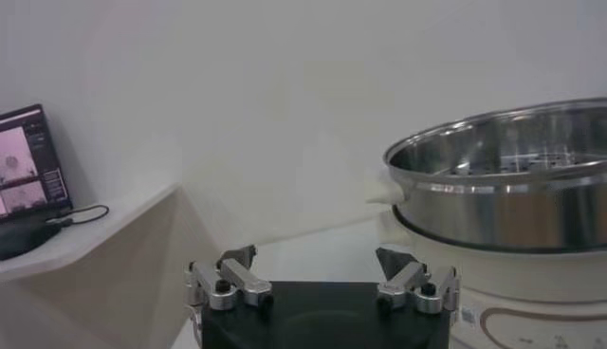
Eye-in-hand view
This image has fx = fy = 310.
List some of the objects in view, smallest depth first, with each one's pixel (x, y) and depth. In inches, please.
- stainless steel steamer pot: [533, 179]; 9.7 in
- white electric cooker: [515, 200]; 10.1 in
- black laptop: [32, 185]; 28.6 in

